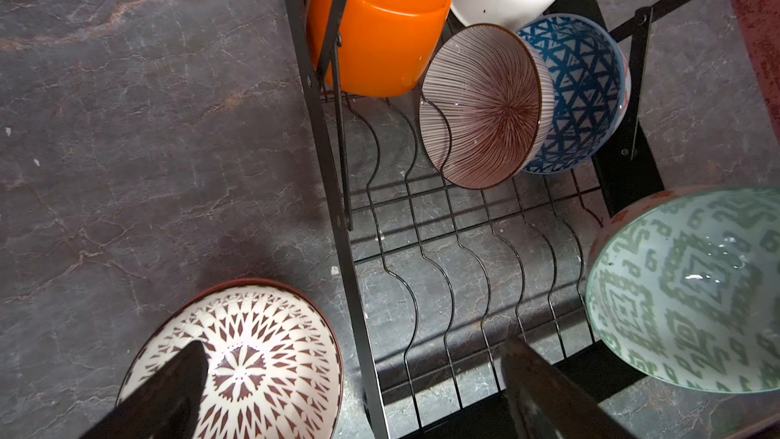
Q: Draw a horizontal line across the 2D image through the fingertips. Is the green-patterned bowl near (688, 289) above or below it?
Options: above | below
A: above
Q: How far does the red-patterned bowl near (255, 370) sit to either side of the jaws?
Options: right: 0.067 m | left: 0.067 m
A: left: 0.067 m
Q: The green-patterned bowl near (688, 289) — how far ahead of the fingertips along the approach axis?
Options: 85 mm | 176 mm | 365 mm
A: 85 mm
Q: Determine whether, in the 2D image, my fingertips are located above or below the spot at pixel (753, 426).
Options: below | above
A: above
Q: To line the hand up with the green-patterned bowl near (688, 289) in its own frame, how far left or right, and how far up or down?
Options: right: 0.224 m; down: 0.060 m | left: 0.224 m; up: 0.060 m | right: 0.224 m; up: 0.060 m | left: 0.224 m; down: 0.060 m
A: right: 0.224 m; down: 0.060 m
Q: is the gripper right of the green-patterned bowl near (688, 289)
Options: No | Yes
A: No
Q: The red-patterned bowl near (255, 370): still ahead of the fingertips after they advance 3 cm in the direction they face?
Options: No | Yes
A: Yes
